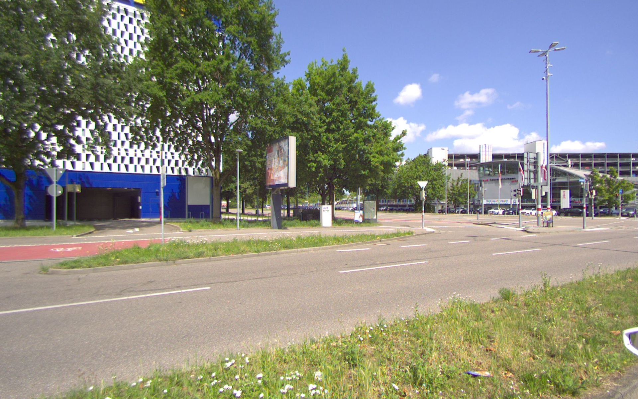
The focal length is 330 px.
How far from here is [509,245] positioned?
489 inches

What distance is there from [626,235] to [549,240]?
17.2ft

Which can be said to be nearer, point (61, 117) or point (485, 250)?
point (485, 250)

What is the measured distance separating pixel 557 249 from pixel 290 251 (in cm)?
914

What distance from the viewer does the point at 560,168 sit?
66.0 m

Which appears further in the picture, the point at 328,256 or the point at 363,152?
the point at 363,152

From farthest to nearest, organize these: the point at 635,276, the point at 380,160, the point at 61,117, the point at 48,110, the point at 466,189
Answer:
the point at 466,189, the point at 380,160, the point at 61,117, the point at 48,110, the point at 635,276

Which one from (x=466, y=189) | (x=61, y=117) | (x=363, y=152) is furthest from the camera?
(x=466, y=189)

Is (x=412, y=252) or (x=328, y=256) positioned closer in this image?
(x=328, y=256)

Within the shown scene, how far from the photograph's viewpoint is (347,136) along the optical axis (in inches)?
1116

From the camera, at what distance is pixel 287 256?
9920 mm

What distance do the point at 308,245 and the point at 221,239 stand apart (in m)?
3.81

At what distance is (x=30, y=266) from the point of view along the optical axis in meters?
8.62

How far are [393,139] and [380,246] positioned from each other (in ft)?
77.3

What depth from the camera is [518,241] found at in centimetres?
1393

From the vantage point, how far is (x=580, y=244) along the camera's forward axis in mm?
12481

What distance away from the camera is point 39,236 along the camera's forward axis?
14.6 meters

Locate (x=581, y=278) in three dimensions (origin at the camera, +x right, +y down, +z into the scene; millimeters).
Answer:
(4754, 1335, 5976)

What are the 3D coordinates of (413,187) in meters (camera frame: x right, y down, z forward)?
(19.91, -3.08, 70.54)

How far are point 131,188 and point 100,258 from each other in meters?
32.0

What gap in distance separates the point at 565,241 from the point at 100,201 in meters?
44.3

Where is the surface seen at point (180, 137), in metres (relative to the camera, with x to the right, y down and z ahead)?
(-12.19, -5.36, 28.23)

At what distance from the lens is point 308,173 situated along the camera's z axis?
1206 inches
